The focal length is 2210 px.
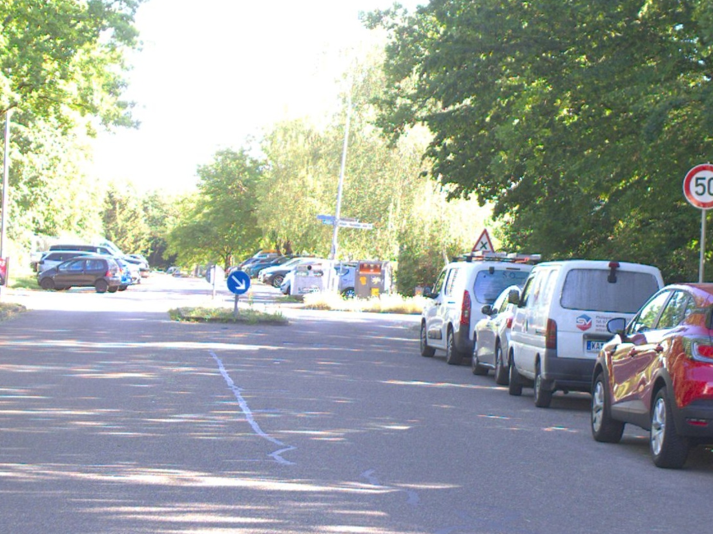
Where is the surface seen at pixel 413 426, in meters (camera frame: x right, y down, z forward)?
(0.54, 1.52, 21.20)

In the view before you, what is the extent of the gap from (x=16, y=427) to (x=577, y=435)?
5.60 meters

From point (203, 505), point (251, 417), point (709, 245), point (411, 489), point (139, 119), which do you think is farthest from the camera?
point (139, 119)

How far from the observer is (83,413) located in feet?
70.4

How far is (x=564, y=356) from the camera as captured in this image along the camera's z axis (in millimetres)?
26048

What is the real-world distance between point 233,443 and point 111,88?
4126 cm

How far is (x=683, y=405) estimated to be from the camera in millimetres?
18470

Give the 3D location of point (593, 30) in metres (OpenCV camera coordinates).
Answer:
(3.80, -3.78, 35.71)

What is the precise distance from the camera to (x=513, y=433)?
21230mm

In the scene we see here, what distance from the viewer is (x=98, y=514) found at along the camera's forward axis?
13.1 m

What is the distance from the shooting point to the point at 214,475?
615 inches

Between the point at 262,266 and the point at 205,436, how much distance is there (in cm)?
3501

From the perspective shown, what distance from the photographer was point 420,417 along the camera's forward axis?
2245cm

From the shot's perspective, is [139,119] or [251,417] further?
[139,119]

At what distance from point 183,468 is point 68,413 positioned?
5491 mm

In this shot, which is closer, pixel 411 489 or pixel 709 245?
pixel 411 489

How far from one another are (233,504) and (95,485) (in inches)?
56.1

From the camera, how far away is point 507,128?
47.0m

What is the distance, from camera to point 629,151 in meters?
34.2

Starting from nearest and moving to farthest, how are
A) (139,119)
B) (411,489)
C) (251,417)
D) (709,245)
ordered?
(411,489) → (251,417) → (709,245) → (139,119)

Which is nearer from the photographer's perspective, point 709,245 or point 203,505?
point 203,505

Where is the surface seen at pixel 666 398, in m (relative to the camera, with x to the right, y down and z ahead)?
(2.66, 1.12, 19.05)

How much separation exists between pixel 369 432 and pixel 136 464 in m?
4.00
